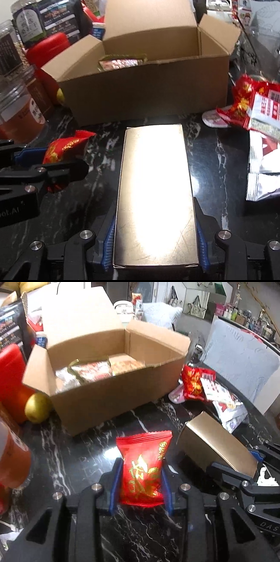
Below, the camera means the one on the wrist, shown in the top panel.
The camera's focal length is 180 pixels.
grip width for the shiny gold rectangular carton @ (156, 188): 47mm
